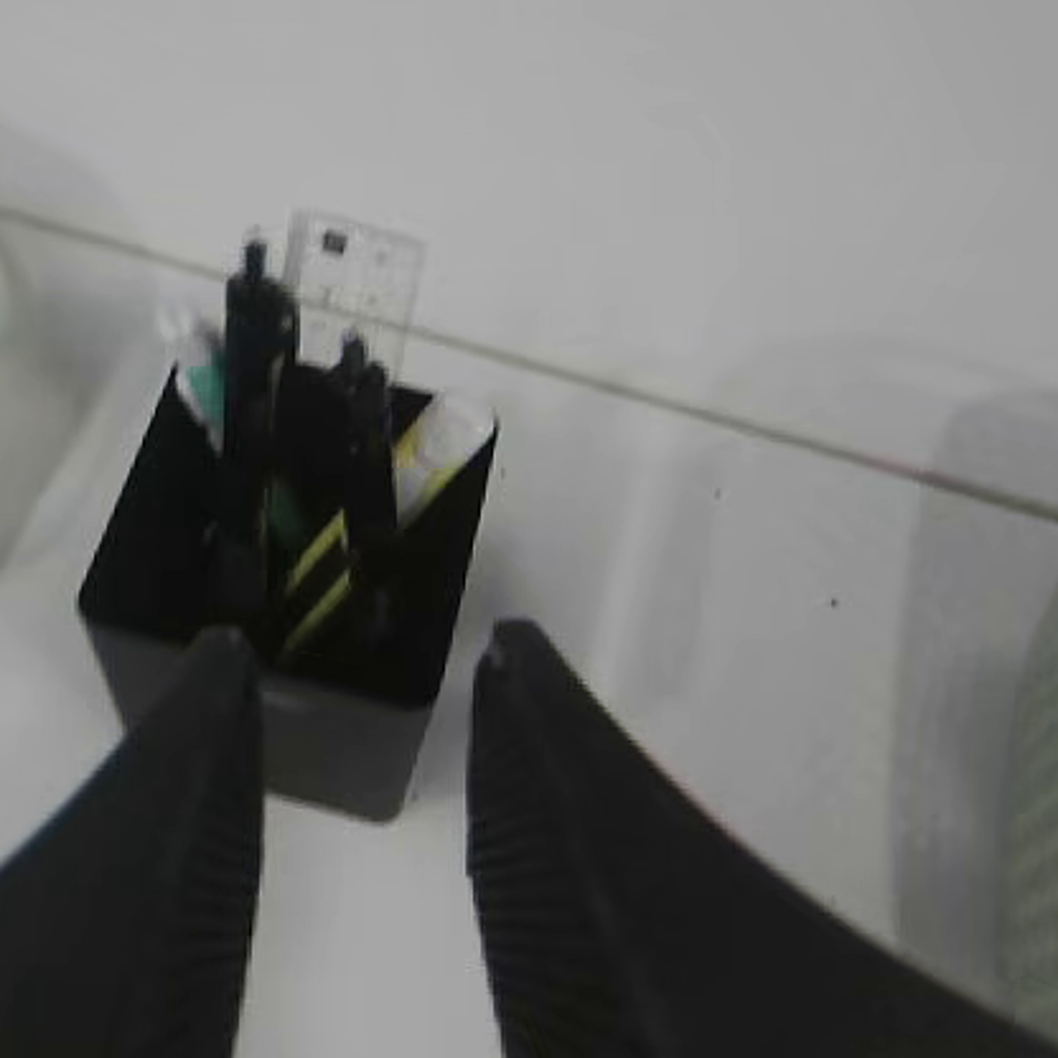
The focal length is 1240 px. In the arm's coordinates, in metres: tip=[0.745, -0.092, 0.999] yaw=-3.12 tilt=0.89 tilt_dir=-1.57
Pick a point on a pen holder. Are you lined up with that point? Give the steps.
Pen holder: pixel (344, 715)
Spot straight below the gripper: (323, 889)
Gap right in the picture ~ 0.004 m
Gap up in the picture ~ 0.025 m
Picture right, in the arm's axes = (cos(yaw), sin(yaw)) = (cos(-3.12), sin(-3.12)) = (-1.000, -0.022)
Picture up, in the arm's axes = (-sin(yaw), cos(yaw)) = (0.022, -1.000)
Move = gap right * picture right + gap up * picture up = 0.004 * (-1.000, -0.022) + 0.025 * (0.022, -1.000) = (-0.003, -0.025) m
Goal = tip + move = (0.745, -0.092) + (-0.003, -0.025) = (0.742, -0.117) m
Distance to move = sqrt((-0.003)**2 + (-0.025)**2) = 0.025 m
Lined up (within 0.02 m)? 0.025 >= 0.02, so no
